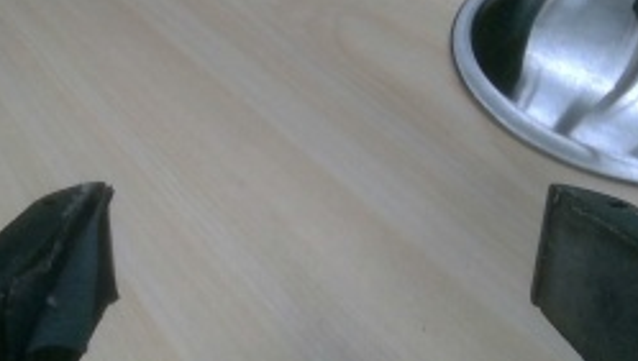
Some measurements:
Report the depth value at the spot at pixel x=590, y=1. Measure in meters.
0.250 m
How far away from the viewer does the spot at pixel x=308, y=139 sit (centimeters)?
21.9 cm
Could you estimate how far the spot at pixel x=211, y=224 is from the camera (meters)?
0.197 m
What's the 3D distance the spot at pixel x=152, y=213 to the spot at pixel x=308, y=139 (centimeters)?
6.6 cm
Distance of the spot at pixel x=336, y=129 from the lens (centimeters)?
22.1 cm
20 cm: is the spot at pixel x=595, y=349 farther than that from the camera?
No
